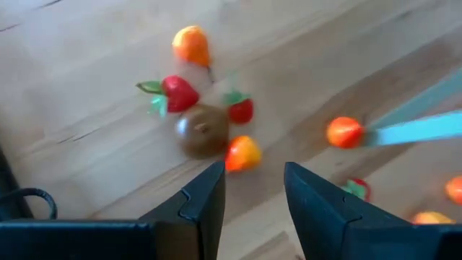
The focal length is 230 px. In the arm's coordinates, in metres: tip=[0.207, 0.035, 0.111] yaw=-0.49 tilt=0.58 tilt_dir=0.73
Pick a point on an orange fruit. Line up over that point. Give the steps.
Orange fruit: pixel (190, 43)
Where the gripper would land: (217, 175)
Gap right in the image ≈ -0.030 m
Gap up in the image ≈ 0.111 m
Image right, in the arm's axes = (cos(yaw), sin(yaw)) = (cos(-0.49), sin(-0.49)) = (0.882, -0.471)
Image up, in the arm's axes = (-sin(yaw), cos(yaw)) = (0.471, 0.882)
Move = gap right * image right + gap up * image up = -0.030 * (0.882, -0.471) + 0.111 * (0.471, 0.882) = (0.026, 0.112) m
New position = tip + move = (0.207, 0.035) + (0.026, 0.112) = (0.233, 0.147) m
Length of the move = sqrt(0.026^2 + 0.112^2) = 0.115 m
Lined up before the move (within 0.02 m)? 0.115 >= 0.02, so no
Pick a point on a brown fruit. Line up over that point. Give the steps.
Brown fruit: pixel (203, 125)
Where the gripper would land: (217, 175)
Gap right in the image ≈ -0.017 m
Gap up in the image ≈ 0.040 m
Image right, in the arm's axes = (cos(yaw), sin(yaw)) = (cos(-0.49), sin(-0.49)) = (0.882, -0.471)
Image up, in the arm's axes = (-sin(yaw), cos(yaw)) = (0.471, 0.882)
Move = gap right * image right + gap up * image up = -0.017 * (0.882, -0.471) + 0.040 * (0.471, 0.882) = (0.004, 0.043) m
New position = tip + move = (0.207, 0.035) + (0.004, 0.043) = (0.211, 0.078) m
Length of the move = sqrt(0.004^2 + 0.043^2) = 0.043 m
Lined up before the move (within 0.02 m)? 0.043 >= 0.02, so no
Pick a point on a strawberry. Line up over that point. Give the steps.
Strawberry: pixel (175, 97)
Where the gripper would land: (217, 175)
Gap right in the image ≈ -0.040 m
Gap up in the image ≈ 0.065 m
Image right, in the arm's axes = (cos(yaw), sin(yaw)) = (cos(-0.49), sin(-0.49)) = (0.882, -0.471)
Image up, in the arm's axes = (-sin(yaw), cos(yaw)) = (0.471, 0.882)
Move = gap right * image right + gap up * image up = -0.040 * (0.882, -0.471) + 0.065 * (0.471, 0.882) = (-0.005, 0.076) m
New position = tip + move = (0.207, 0.035) + (-0.005, 0.076) = (0.202, 0.111) m
Length of the move = sqrt((-0.005)^2 + 0.076^2) = 0.076 m
Lined up before the move (within 0.02 m)? 0.076 >= 0.02, so no
